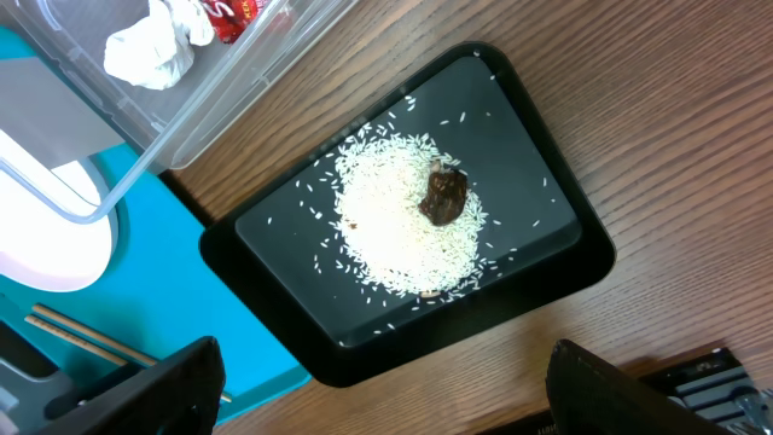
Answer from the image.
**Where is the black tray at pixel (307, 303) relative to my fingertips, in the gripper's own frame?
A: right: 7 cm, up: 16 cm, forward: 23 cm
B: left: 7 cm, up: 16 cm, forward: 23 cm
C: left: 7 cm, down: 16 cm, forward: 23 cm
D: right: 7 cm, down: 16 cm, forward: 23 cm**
C: left: 7 cm, down: 16 cm, forward: 23 cm

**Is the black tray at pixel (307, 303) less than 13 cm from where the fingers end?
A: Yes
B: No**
B: No

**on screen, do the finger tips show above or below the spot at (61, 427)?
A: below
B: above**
B: above

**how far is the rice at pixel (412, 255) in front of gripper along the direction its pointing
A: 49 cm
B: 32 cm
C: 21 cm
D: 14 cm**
C: 21 cm

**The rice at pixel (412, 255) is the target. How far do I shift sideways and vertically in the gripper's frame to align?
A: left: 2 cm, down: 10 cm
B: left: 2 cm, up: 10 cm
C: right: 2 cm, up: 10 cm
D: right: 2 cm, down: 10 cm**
D: right: 2 cm, down: 10 cm

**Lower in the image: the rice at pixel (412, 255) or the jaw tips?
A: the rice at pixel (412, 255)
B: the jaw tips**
B: the jaw tips

